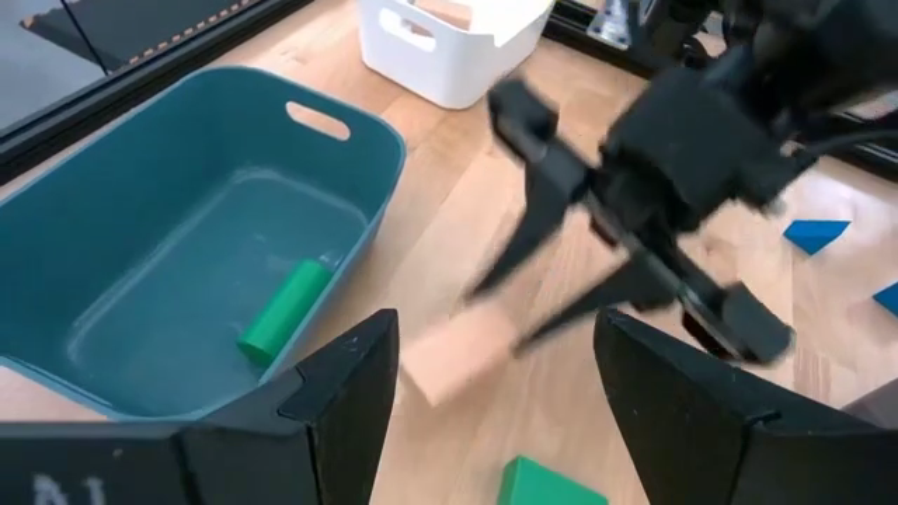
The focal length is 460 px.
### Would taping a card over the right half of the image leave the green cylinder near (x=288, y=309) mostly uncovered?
yes

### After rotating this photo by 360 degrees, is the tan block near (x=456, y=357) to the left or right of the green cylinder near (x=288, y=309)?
right

